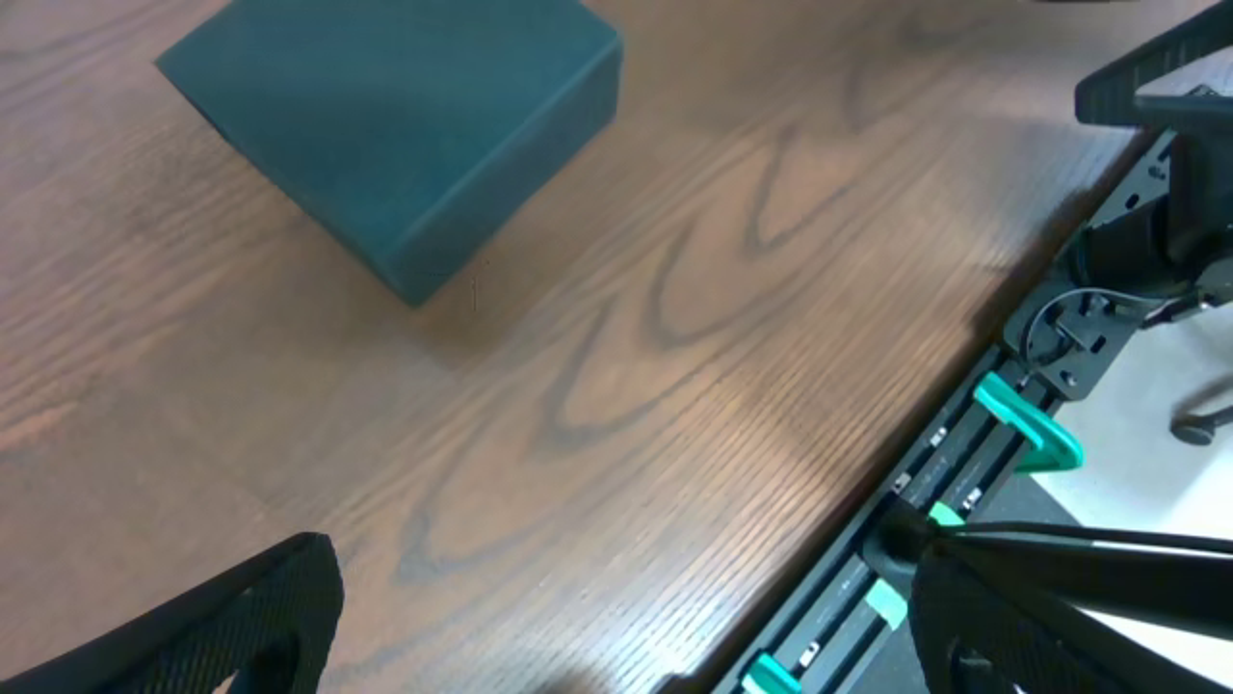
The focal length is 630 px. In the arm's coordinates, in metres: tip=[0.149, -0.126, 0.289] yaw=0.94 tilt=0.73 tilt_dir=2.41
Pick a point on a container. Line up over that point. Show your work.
Container: pixel (395, 116)
Where the gripper would land: (574, 532)
Offset right in the image ≈ -0.109 m
Offset up in the image ≈ 0.225 m
Image right, in the arm's axes = (cos(yaw), sin(yaw)) = (cos(0.94), sin(0.94)) = (0.590, 0.808)
Image up, in the arm's axes = (-sin(yaw), cos(yaw)) = (-0.808, 0.590)
Move = offset right * image right + offset up * image up = -0.109 * (0.590, 0.808) + 0.225 * (-0.808, 0.590) = (-0.246, 0.045) m
New position = tip + move = (0.149, -0.126) + (-0.246, 0.045) = (-0.097, -0.081) m
Length of the move = sqrt((-0.246)^2 + 0.045^2) = 0.250 m
Lined up to begin with (within 0.02 m)? 0.250 >= 0.02, so no
